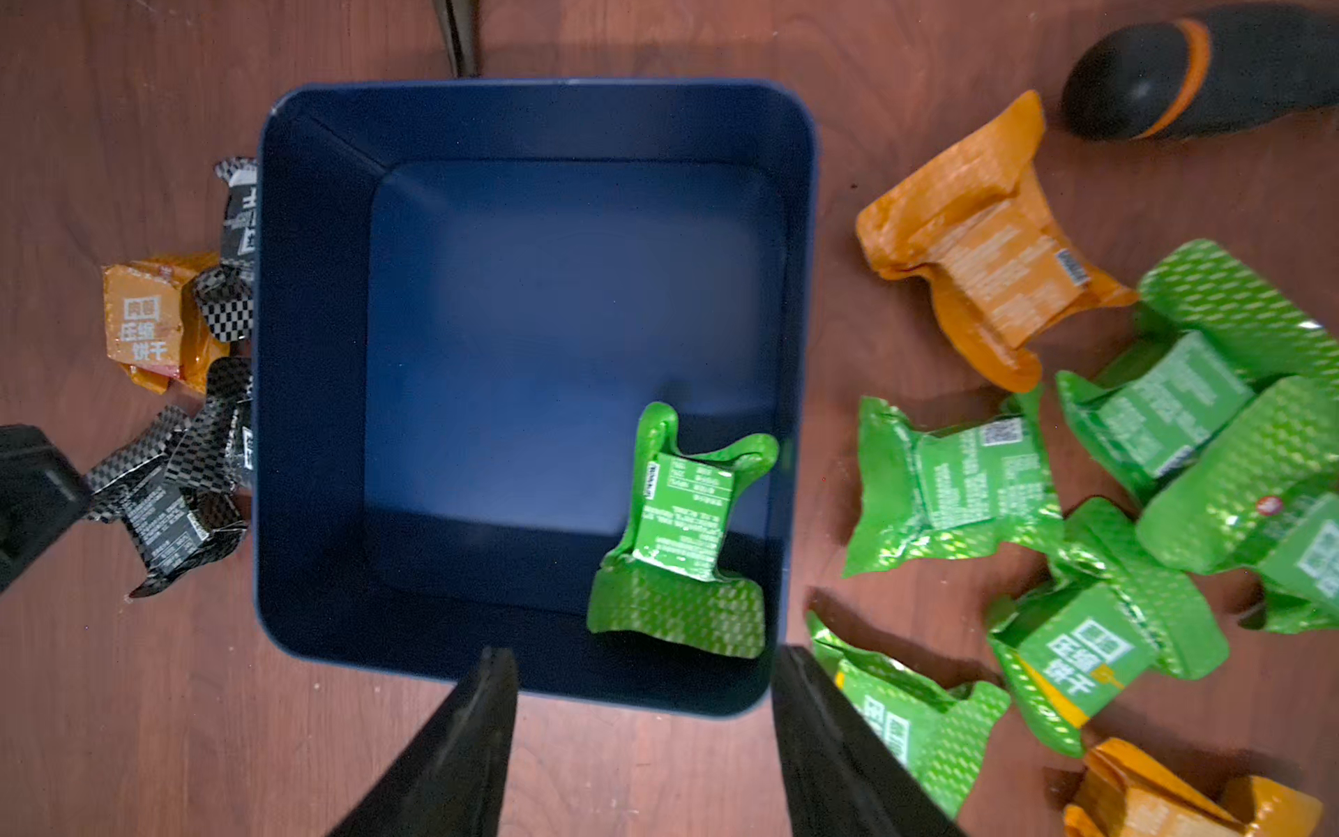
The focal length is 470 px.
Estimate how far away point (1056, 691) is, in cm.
17.0
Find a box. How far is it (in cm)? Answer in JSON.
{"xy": [537, 251], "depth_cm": 20.8}
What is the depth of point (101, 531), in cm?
24.0
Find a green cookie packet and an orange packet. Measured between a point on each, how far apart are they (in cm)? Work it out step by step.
Green cookie packet: at (955, 489), depth ≈ 17.6 cm
Orange packet: at (964, 228), depth ≈ 17.4 cm
Gap across the image ≈ 9.1 cm
Depth gap = 17.6 - 17.4 = 0.2 cm
Total distance = √(gap across the image² + depth gap²) = √(9.1² + 0.2²) = 9.1 cm
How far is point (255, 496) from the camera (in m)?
0.167
